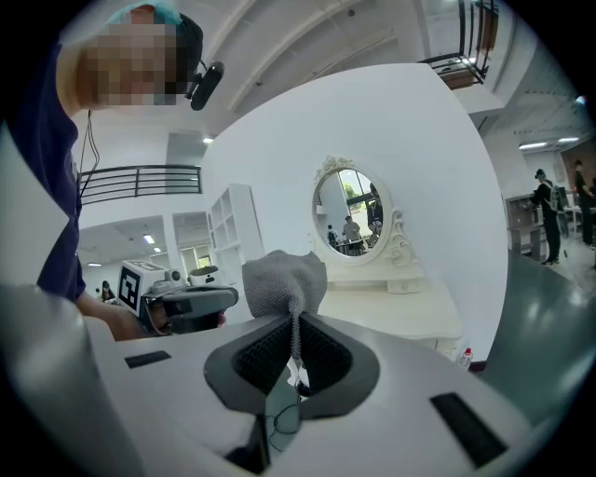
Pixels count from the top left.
Which one is more in the foreground, point (360, 117) or the cloth @ (284, 279)?
cloth @ (284, 279)

Looking at this photo, is point (193, 160) or point (213, 252) farther from where the picture was taken?
point (193, 160)

depth of point (204, 250)
Give it in mm. Leave out the unit.
3131

